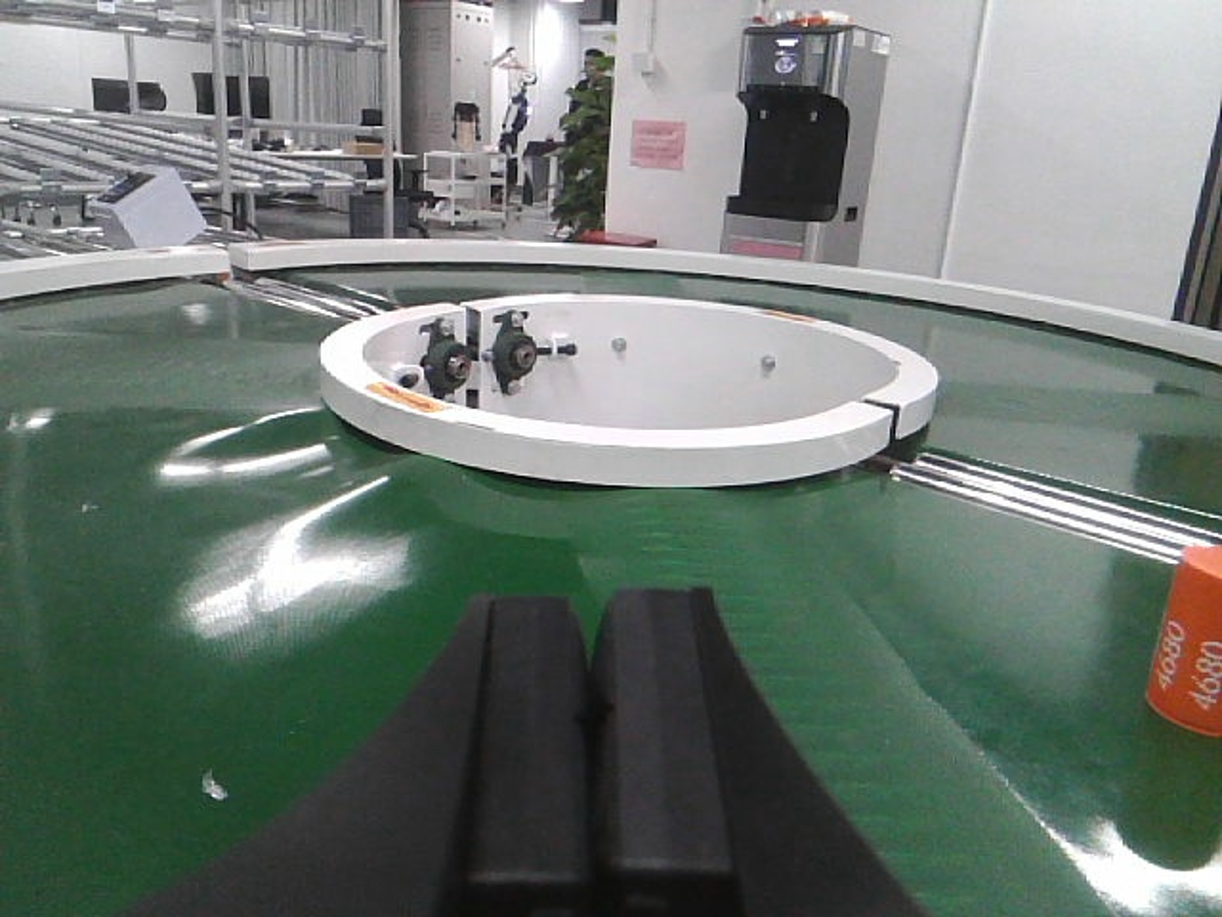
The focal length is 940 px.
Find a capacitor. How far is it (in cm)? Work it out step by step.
Location: (1188, 640)
Endpoints: (1184, 551), (1184, 728)
Span in pixels = 728 - 551 = 177 px
True span ~ 8.2 cm
Distance from the camera = focal length * true span / span in pixels = 940 * 8.2 / 177 = 43.5 cm
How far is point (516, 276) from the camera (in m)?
1.558
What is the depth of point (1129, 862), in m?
0.346
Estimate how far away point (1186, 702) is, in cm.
43.0
